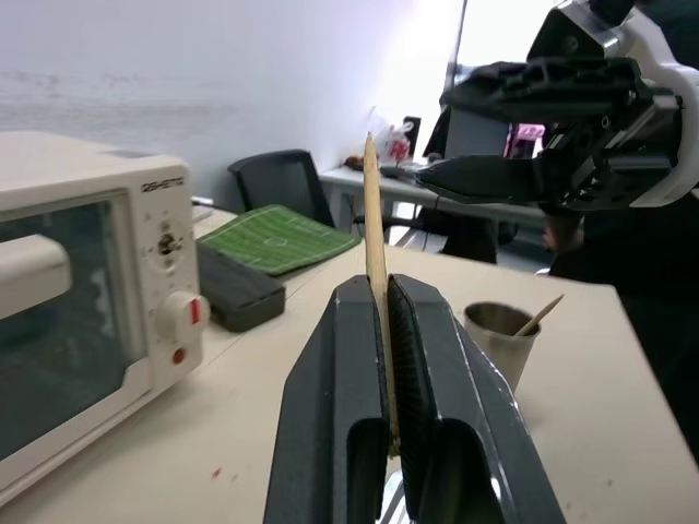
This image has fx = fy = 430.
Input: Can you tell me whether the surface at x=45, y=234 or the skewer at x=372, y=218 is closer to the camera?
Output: The skewer at x=372, y=218 is nearer.
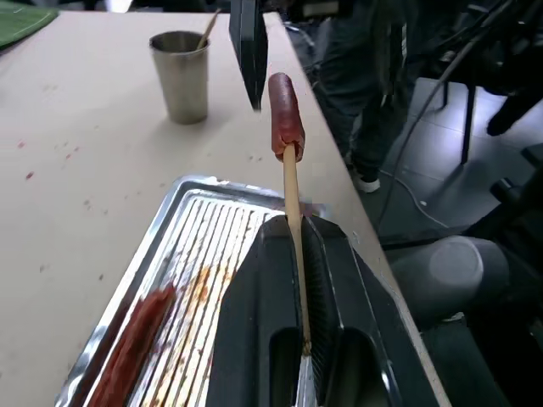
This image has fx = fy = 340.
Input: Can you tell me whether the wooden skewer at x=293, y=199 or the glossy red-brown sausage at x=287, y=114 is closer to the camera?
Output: The wooden skewer is nearer.
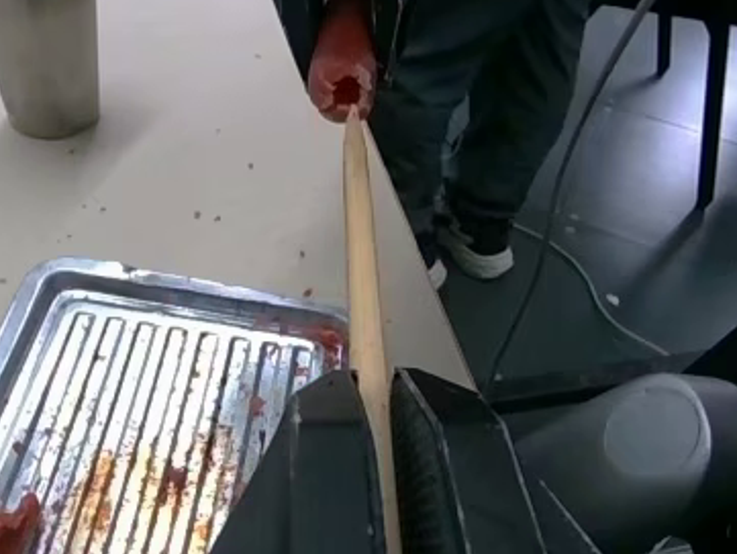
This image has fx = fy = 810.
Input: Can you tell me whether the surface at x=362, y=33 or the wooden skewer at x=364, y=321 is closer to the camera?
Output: The wooden skewer at x=364, y=321 is nearer.
